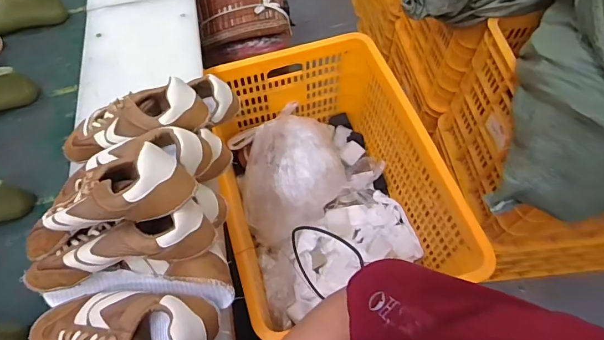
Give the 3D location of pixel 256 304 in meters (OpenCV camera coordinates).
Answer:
(-0.075, 0.220, 0.663)

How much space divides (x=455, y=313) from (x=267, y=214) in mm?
725

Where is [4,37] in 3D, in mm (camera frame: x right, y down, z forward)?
(-691, -305, 877)

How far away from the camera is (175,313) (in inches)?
17.74

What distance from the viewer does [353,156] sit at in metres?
1.110

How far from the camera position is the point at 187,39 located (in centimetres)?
80.5

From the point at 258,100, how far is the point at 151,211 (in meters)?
0.636

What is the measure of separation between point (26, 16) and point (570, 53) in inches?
43.13

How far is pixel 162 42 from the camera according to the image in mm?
807

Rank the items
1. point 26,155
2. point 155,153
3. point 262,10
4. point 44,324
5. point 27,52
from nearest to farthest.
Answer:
point 155,153
point 44,324
point 26,155
point 27,52
point 262,10

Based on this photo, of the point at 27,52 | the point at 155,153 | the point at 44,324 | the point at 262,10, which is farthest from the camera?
the point at 262,10

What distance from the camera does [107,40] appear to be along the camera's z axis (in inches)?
32.12

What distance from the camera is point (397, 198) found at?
40.32 inches

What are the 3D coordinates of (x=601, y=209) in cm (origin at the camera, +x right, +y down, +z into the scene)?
(44.5, 5.8, 62.8)

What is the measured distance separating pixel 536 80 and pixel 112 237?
0.679 metres

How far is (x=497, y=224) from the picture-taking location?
3.235ft

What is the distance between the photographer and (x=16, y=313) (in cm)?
62.3

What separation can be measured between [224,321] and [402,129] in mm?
549

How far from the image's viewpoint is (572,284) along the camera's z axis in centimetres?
138.3

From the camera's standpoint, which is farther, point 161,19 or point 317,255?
point 317,255

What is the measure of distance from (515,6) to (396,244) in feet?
1.939

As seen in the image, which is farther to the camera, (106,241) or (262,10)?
(262,10)

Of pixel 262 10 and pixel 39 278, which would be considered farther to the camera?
pixel 262 10
